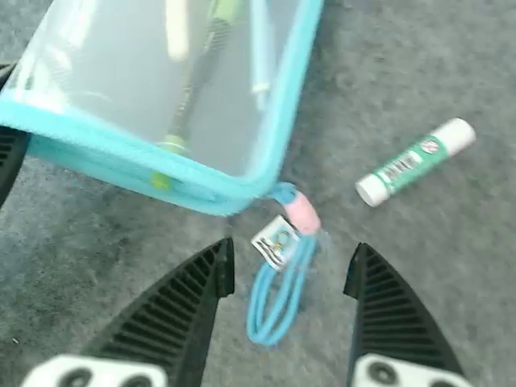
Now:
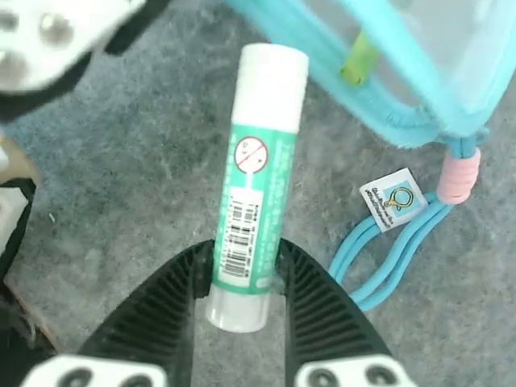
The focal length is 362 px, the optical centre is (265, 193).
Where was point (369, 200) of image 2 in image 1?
[261, 248]
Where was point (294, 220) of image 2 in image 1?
hidden
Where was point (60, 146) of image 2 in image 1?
[8, 283]
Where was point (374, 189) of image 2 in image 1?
[262, 238]
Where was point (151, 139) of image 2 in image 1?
[76, 255]
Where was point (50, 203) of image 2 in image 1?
[11, 330]
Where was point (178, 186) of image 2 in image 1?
[106, 285]
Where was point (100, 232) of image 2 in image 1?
[56, 340]
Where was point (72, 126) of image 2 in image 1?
[14, 264]
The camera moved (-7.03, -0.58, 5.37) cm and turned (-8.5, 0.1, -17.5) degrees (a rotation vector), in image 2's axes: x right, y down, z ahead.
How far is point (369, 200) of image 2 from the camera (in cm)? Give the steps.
In image 1: (261, 248)
Lens distortion: small
Corrected for the turn = (261, 248) rotated by (8.5, -0.1, 17.5) degrees = (252, 191)
Parallax in x = 252 - 369 = -117 px
Pixels from centre = 252 - 265 = -13 px
Depth = (focal length · move right - pixels from centre · move ahead) / parallax = (362 · (-7.03) - (-13) · 5.37) / (-117) = (-2544.86 - (-69.81)) / (-117) = -2475.05 / (-117) = 21.2 cm
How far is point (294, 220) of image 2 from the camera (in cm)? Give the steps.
In image 1: hidden, so can't triangulate
Depth by eye ≈ 21.1 cm
